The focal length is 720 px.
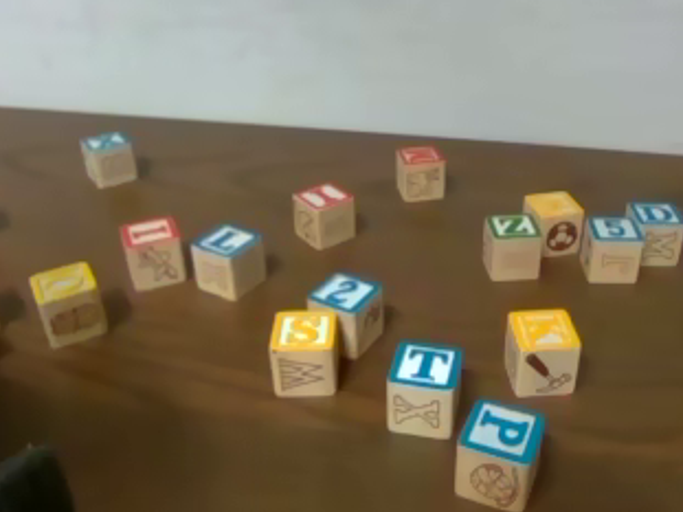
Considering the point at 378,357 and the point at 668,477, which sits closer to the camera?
the point at 668,477

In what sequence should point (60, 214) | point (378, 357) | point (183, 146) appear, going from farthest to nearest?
1. point (183, 146)
2. point (60, 214)
3. point (378, 357)

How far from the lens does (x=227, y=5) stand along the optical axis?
605 mm

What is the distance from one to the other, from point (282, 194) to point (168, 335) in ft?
0.56

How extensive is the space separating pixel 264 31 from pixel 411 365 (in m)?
0.39

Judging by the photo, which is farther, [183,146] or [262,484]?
[183,146]

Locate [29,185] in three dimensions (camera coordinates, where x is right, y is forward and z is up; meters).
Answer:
(-0.232, 0.565, 0.053)

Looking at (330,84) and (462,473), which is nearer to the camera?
(462,473)

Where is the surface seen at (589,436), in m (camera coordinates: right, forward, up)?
(0.115, 0.320, -0.084)

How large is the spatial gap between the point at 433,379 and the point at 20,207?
358 mm

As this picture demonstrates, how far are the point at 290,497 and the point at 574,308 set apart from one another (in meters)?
0.20

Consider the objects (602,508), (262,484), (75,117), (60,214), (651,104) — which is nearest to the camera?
(602,508)

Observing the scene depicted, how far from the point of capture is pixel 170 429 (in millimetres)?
340

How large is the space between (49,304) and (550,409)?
10.14 inches

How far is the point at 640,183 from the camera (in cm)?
53.2

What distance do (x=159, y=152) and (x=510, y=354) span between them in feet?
1.23

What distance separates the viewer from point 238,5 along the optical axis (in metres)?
0.60

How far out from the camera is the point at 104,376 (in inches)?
14.70

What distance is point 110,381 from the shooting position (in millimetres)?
371

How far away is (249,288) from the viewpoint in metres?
0.43

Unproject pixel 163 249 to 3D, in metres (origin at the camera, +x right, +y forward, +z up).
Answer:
(-0.102, 0.430, 0.004)

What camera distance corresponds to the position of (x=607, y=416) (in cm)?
33.0

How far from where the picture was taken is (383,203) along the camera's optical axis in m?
0.52
